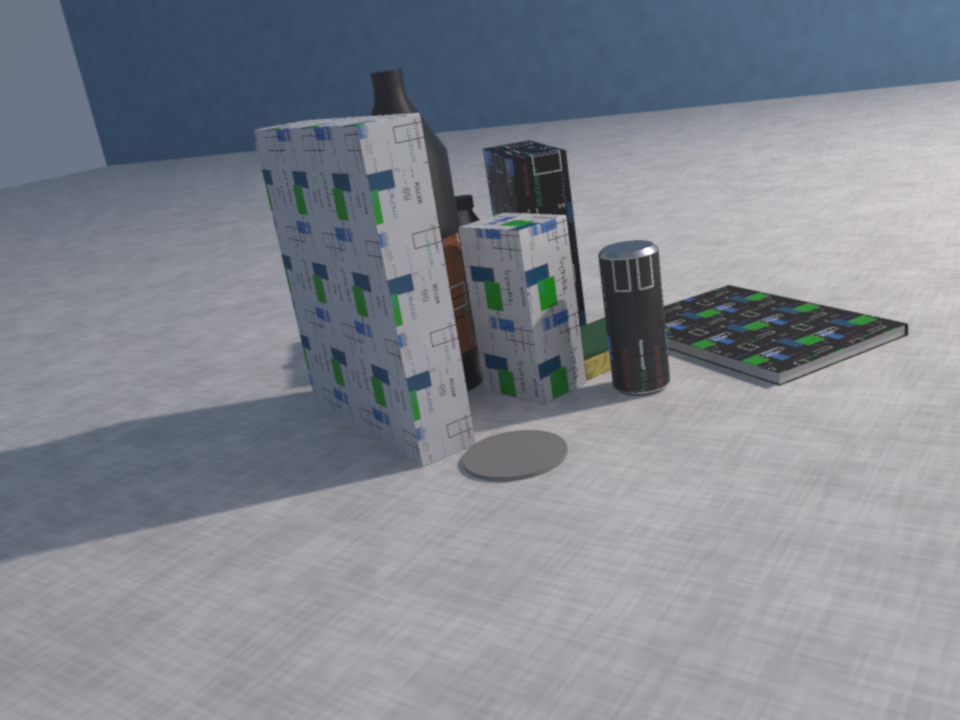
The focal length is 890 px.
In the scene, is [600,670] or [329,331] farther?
[329,331]

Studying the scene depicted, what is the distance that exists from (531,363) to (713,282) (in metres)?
0.398

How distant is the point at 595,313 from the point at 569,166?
1308 millimetres

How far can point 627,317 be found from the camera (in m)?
0.784

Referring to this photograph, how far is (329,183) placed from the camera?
0.720m

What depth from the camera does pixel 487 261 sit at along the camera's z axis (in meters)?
0.817

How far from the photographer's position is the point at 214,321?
4.333 feet

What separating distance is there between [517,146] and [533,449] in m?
0.428

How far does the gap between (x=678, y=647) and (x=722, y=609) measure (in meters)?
0.041

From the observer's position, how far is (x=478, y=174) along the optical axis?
2421mm

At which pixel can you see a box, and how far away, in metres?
[524, 305], 0.799 metres

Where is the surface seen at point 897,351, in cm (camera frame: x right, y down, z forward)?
(38.2, -0.8, 81.7)

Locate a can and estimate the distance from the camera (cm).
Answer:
(634, 317), 78.2 cm

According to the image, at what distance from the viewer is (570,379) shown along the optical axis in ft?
2.771

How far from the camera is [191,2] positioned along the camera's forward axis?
4512mm

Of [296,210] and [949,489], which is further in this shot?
[296,210]

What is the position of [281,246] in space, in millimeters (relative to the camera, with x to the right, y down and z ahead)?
(-190, -109, 854)

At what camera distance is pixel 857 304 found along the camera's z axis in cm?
95.5

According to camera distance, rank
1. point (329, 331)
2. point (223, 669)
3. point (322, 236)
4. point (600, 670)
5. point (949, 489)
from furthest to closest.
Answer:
point (329, 331), point (322, 236), point (949, 489), point (223, 669), point (600, 670)
